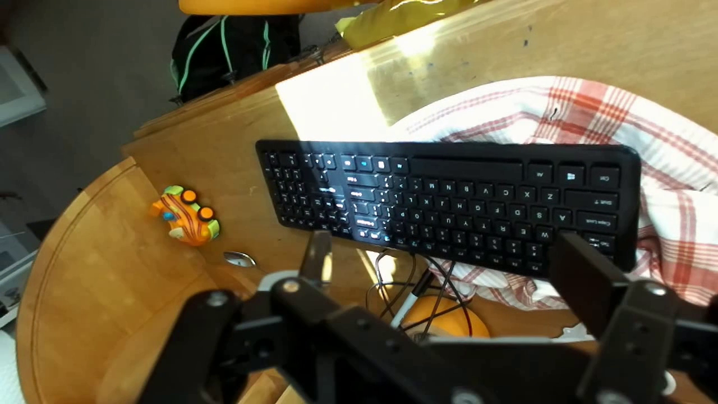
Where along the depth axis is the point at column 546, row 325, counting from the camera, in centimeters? The point at column 546, row 325 sits about 50.4cm away.
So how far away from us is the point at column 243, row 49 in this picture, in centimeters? The point at column 243, row 49 sits about 112.1cm away.
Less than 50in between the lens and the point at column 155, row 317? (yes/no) yes
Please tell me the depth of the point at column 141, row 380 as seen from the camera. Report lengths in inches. Maybe 30.9in.
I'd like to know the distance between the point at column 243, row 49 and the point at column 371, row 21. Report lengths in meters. ~0.552m
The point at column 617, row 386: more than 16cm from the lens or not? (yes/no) no
